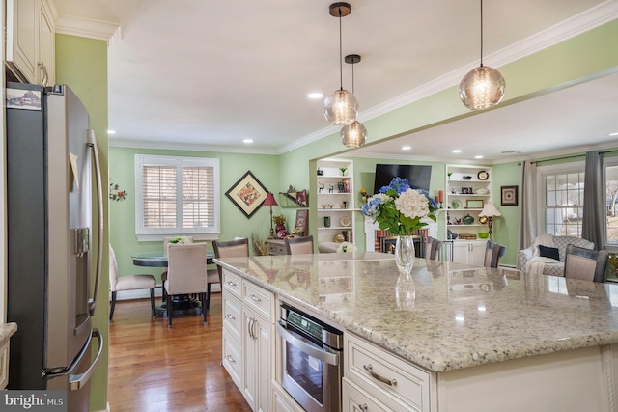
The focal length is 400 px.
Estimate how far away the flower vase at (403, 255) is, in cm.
225.6
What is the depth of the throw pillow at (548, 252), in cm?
703.9
